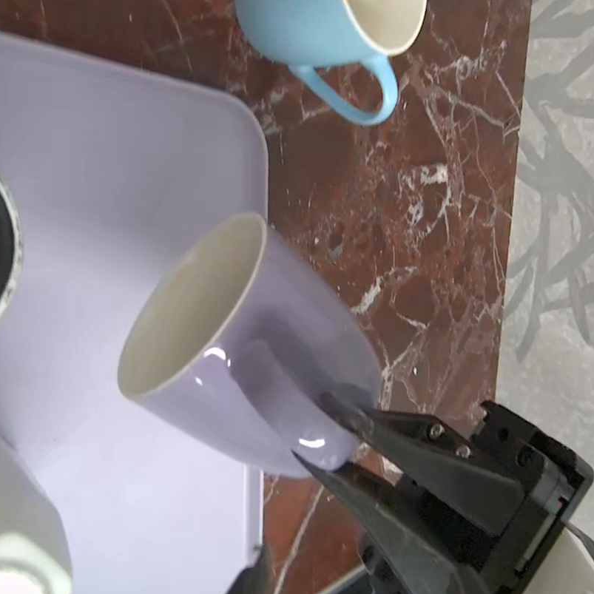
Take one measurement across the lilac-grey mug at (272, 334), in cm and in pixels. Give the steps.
Real size ~ 7.3 cm
Edge pixels: (211, 445), (310, 268)
Apparent size = sqrt((310 - 211)**2 + (445 - 268)**2) = 203 px
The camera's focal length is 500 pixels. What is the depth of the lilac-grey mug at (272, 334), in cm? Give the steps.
Distance from the camera = focal length * real size / apparent size = 500 * 7.3 / 203 = 18.0 cm
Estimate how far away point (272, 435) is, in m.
0.179
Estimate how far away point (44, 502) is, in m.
0.201
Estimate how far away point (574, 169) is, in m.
0.684
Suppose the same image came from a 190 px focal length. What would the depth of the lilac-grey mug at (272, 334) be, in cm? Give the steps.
Distance from the camera = focal length * real size / apparent size = 190 * 7.3 / 203 = 6.8 cm
